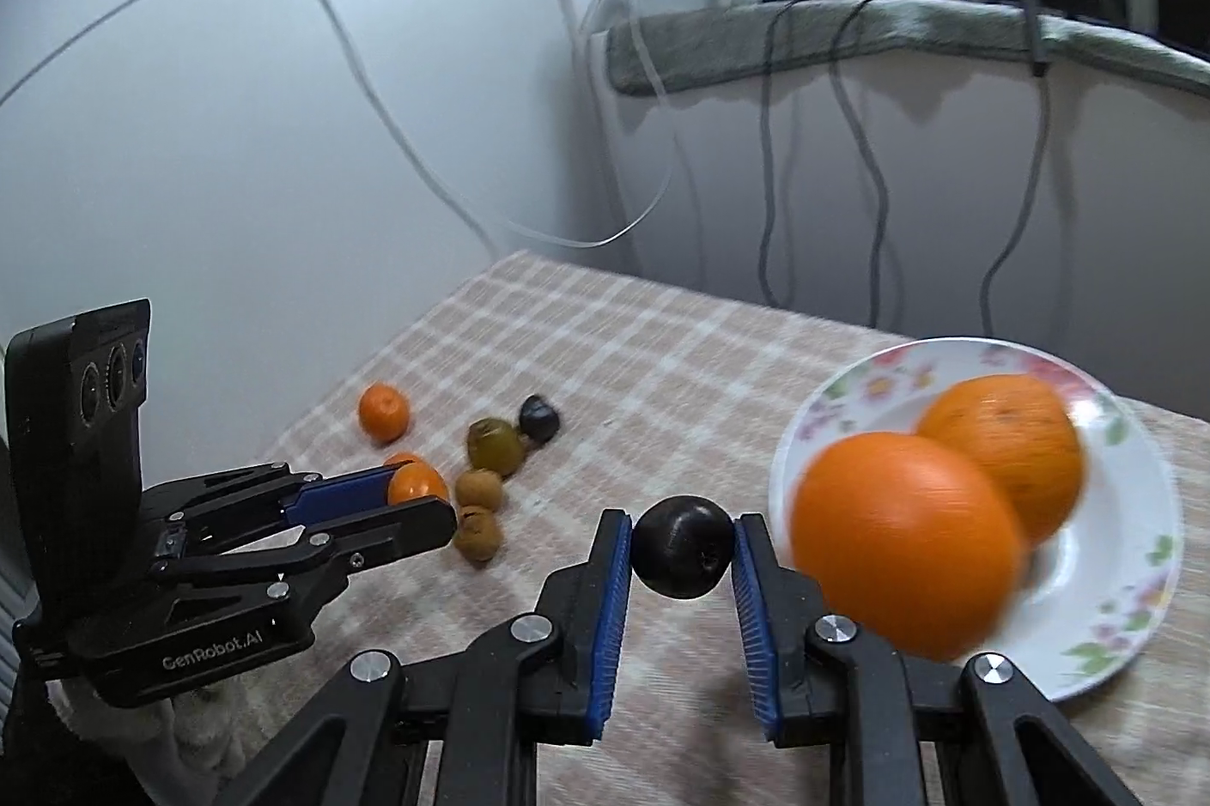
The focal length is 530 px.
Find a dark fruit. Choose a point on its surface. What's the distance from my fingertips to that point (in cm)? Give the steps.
Where the fingertips would meet: at (680, 540), depth ≈ 12.9 cm
Dark fruit: at (683, 536), depth ≈ 11.2 cm
Forward = object depth - fingertip depth = 11.2 - 12.9 = -1.7 cm
Right of the fingertips ≈ 0.0 cm
Down from the fingertips ≈ -0.6 cm
Distance = √(forward² + right² + down²) = √((-1.7)² + 0.0² + (-0.6)²) = 1.8 cm
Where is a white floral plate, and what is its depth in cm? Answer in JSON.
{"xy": [1089, 605], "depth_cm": 14.0}
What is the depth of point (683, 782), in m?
0.145
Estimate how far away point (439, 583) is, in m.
0.225
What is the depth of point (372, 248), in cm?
38.9
